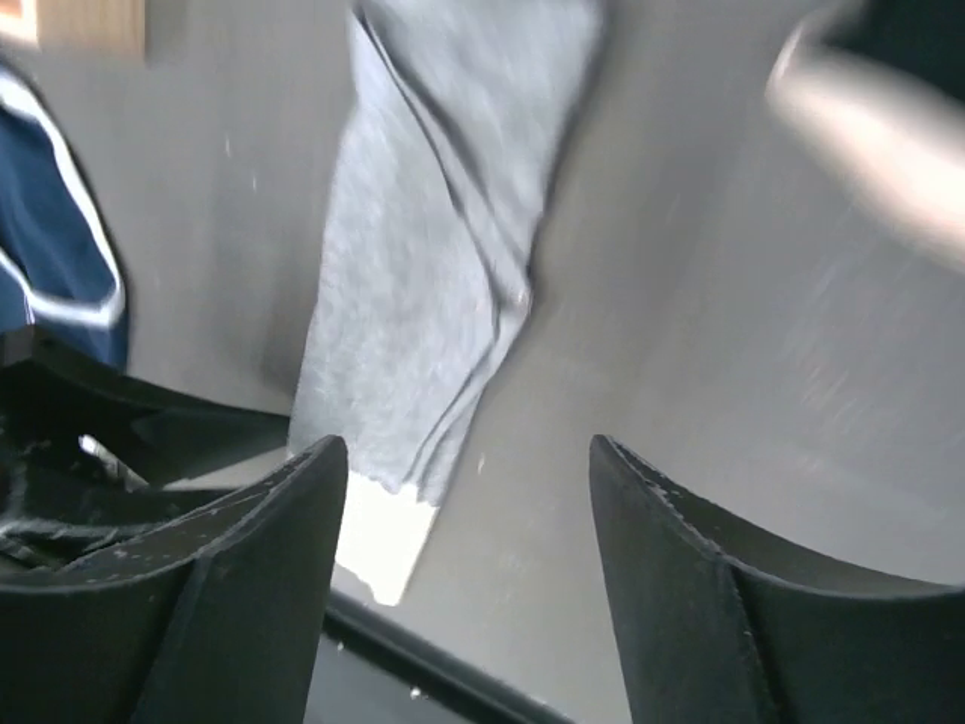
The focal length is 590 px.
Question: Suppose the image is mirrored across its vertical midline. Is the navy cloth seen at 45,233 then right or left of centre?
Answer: right

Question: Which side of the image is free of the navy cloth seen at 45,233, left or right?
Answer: right

